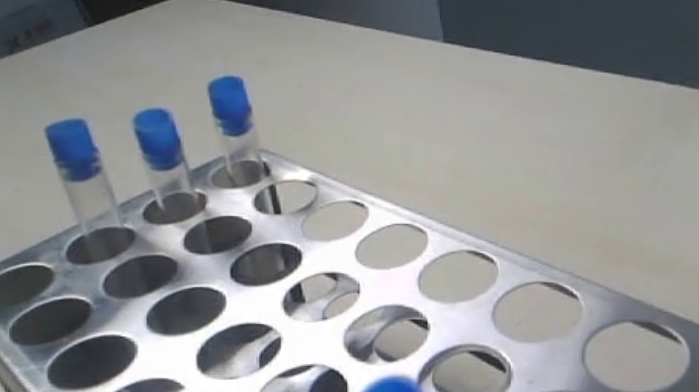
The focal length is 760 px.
1. How long is the blue-capped tube seen at x=68, y=138? No need to be exact. Tell me briefly.
About 4 centimetres.
